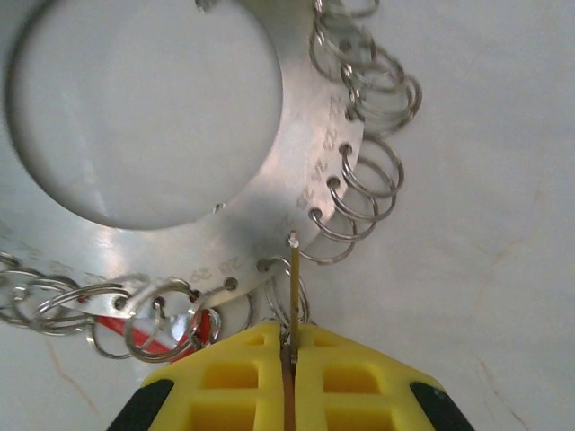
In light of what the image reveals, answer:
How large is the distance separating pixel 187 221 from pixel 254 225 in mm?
22

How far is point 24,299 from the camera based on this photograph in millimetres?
113

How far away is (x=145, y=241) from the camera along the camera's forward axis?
116 millimetres

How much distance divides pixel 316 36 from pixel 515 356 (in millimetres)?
132

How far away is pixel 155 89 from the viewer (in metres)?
0.116

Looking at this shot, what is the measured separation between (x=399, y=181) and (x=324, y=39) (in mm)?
55

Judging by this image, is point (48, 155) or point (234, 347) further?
point (48, 155)

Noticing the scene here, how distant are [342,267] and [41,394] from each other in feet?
0.352

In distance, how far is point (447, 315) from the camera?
0.123 m

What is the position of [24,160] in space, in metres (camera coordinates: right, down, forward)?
(-0.085, -0.018, 0.114)

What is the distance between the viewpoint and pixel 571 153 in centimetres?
12.6

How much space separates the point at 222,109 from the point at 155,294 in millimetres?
65

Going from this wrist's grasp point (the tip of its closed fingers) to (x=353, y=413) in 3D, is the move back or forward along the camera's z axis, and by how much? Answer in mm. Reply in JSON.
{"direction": "back", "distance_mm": 35}

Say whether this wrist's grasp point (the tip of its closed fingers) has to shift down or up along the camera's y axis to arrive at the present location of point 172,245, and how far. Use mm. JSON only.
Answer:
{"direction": "up", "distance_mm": 24}

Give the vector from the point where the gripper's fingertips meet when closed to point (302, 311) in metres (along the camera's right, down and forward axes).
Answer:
(0.004, -0.001, 0.025)

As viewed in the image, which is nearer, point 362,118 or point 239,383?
point 239,383

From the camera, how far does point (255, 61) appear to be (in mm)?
118

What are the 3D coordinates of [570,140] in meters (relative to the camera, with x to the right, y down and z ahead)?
(0.103, -0.027, 0.126)

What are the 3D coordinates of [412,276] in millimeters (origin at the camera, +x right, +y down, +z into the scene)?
(44, 21, 122)

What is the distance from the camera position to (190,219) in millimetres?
117

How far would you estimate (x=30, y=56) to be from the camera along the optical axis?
113 millimetres

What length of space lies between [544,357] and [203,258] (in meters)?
0.126

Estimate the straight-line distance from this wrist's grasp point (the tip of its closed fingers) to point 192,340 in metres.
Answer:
0.038

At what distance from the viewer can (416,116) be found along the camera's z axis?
0.400ft
